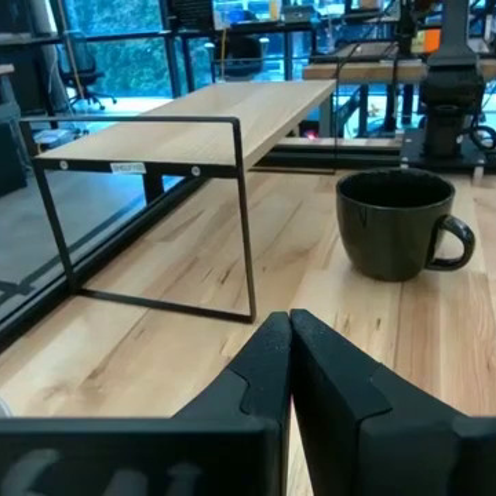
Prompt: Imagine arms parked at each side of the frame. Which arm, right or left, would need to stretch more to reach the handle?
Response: left

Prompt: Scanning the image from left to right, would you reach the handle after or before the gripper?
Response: after

